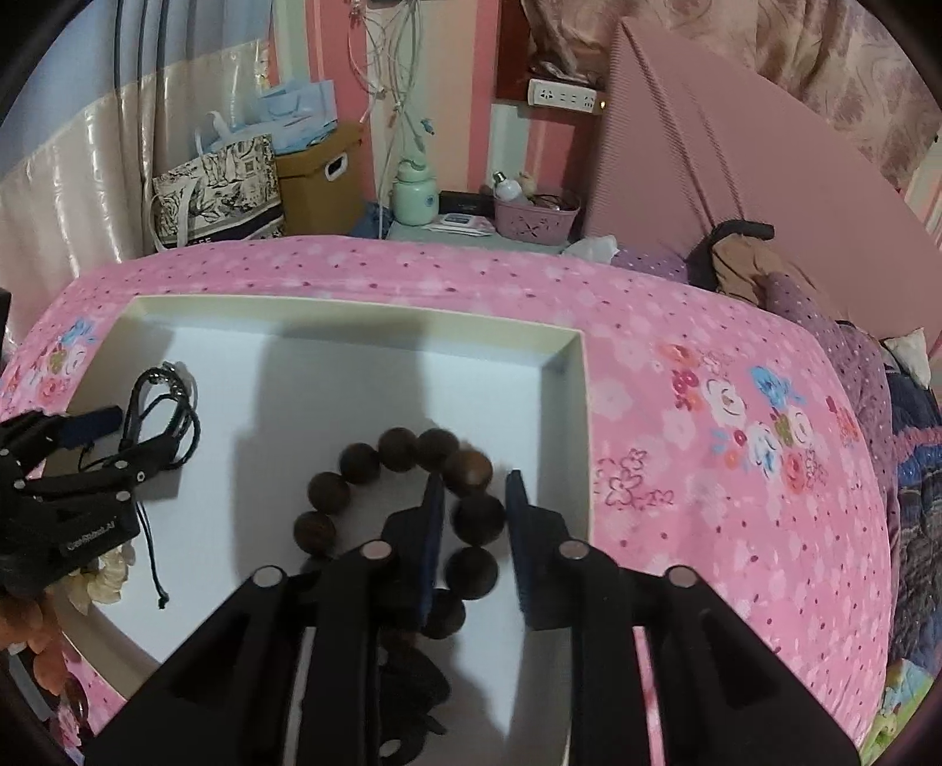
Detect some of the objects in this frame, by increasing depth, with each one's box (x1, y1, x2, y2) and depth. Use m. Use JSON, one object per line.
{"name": "black cord bracelet", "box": [78, 362, 201, 609], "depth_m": 0.162}
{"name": "white shallow box", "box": [59, 296, 591, 766], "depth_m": 0.189}
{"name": "black and white bag", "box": [149, 135, 284, 250], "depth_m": 0.427}
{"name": "white power strip", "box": [528, 79, 605, 114], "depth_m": 0.565}
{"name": "light blue bag", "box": [208, 80, 337, 155], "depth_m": 0.572}
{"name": "brown cardboard box", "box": [276, 123, 364, 236], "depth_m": 0.613}
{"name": "pink plastic basket", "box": [495, 194, 579, 246], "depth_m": 0.758}

